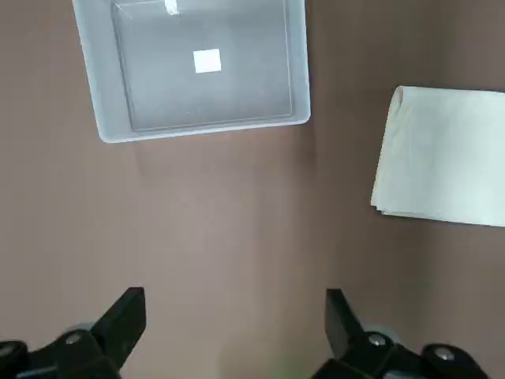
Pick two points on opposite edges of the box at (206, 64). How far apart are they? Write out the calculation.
Real size ≈ 33.1 cm
Opposite edges: (87, 71), (307, 59)
Size in pixels = √((307 − 87)² + (71 − 59)²) = 220 px
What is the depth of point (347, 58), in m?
0.534
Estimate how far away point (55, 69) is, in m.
0.541
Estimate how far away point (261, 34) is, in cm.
53.0
